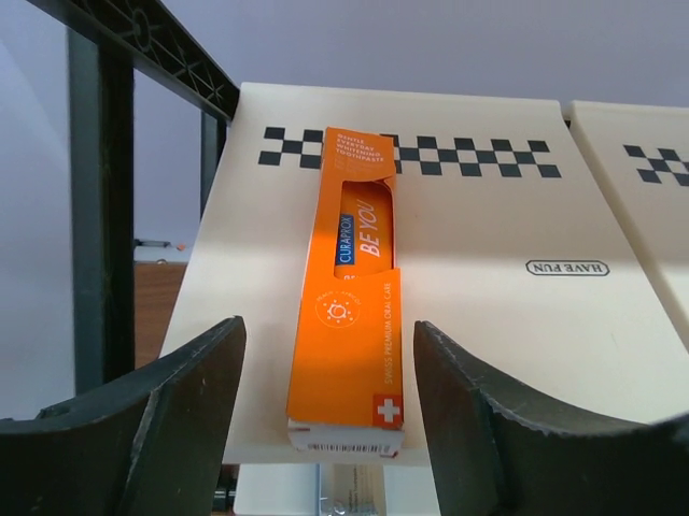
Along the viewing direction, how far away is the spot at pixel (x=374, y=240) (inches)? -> 7.3 inches.
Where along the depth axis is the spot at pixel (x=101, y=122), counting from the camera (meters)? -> 0.148 meters.
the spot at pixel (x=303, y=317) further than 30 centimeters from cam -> No.
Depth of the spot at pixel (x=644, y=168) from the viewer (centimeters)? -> 26.5 centimeters.
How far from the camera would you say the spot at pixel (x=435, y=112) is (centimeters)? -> 28.8 centimeters.
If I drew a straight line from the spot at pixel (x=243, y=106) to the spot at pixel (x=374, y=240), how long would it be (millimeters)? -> 155 millimeters.
